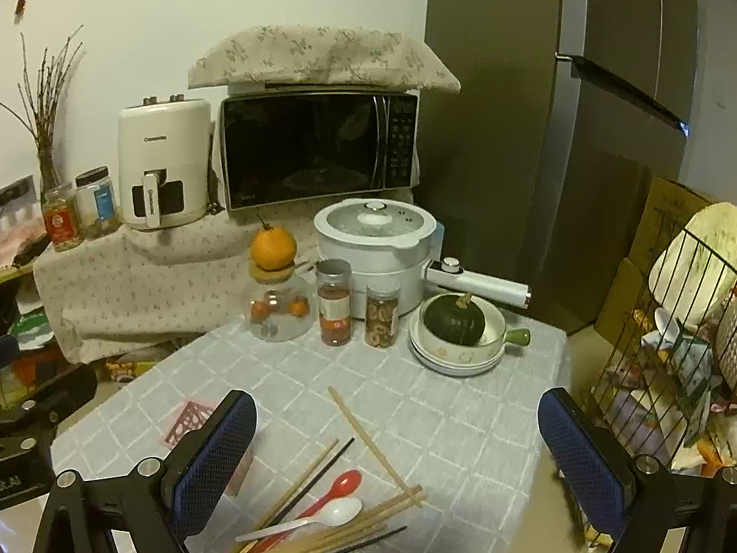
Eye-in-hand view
Hauling the white spoon at column 338, row 512 over to the green squash, which side of the white spoon at column 338, row 512 is the trailing side, left or right? Answer in JSON. -> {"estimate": "left"}
To swap the white spoon at column 338, row 512 and the green squash, which way should someone at the camera slide the white spoon at column 338, row 512, left or right? Answer in JSON. -> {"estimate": "right"}
After rotating the image 180 degrees, would the green squash be shown higher than the red spoon at column 347, row 481? Answer in JSON. -> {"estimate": "no"}
Sliding a ruler held flat across the picture from its bottom edge upward, which of the green squash or the red spoon at column 347, row 481 does the ruler reach first? Answer in JSON. -> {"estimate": "the red spoon"}
